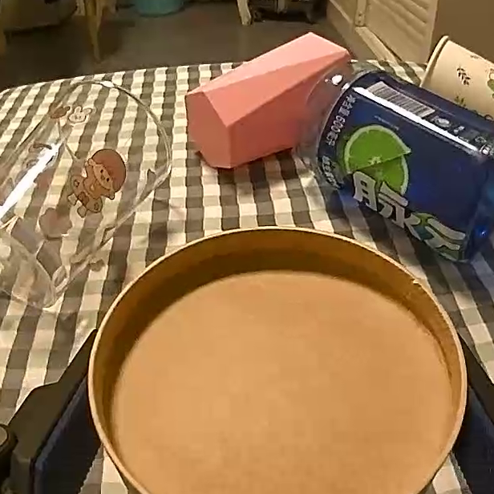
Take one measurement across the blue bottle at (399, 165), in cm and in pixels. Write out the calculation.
Real size ≈ 6.4 cm
Endpoints: (373, 210), (441, 97)
Size in pixels = √((441 − 373)² + (210 − 97)²) = 132 px
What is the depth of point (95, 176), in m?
0.198
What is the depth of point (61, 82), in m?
0.393
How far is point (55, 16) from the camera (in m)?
1.958
